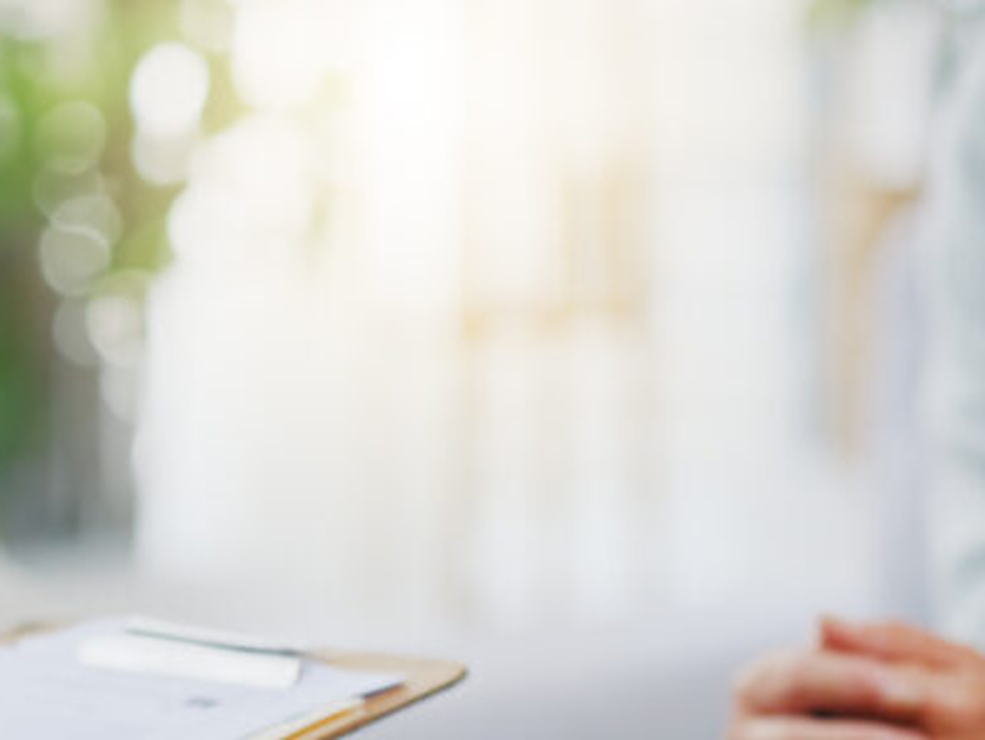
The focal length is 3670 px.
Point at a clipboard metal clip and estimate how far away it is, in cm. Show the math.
Location: (193, 653)
Opposite edges: (81, 643), (303, 666)
Size in the image = sqrt((303 - 81)^2 + (666 - 643)^2) = 223 px
Actual size ≈ 8.4 cm
Distance = focal length * actual size / size in the image = 3670 * 8.4 / 223 = 138.2 cm
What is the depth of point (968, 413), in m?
2.020
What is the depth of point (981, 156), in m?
2.035
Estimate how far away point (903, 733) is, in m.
1.659
